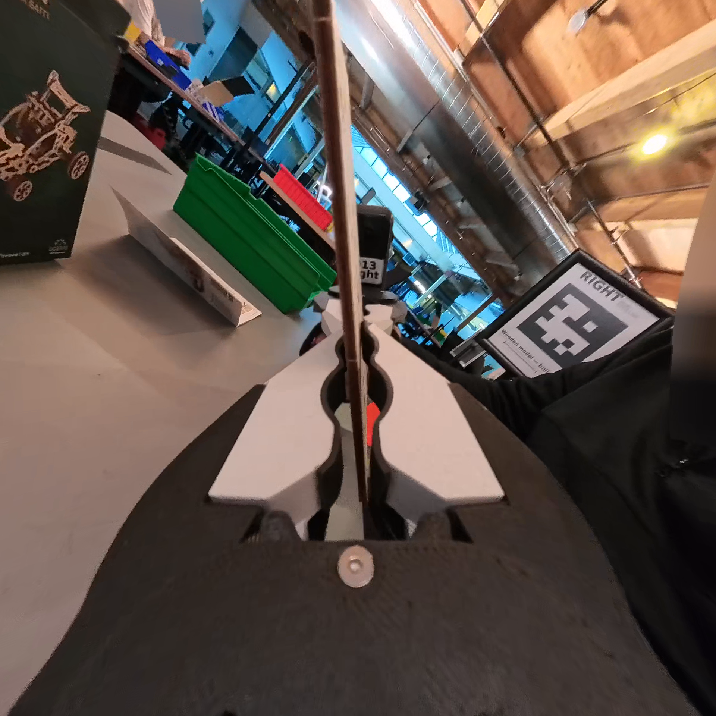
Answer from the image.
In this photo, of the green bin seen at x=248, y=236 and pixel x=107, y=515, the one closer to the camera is pixel x=107, y=515.
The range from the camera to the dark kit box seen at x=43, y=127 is 7 in.
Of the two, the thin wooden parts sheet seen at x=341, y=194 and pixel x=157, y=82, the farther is pixel x=157, y=82.
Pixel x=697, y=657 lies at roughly 8 in from the camera.
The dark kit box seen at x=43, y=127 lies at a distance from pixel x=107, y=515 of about 9 in.
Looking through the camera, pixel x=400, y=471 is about 3 in away.
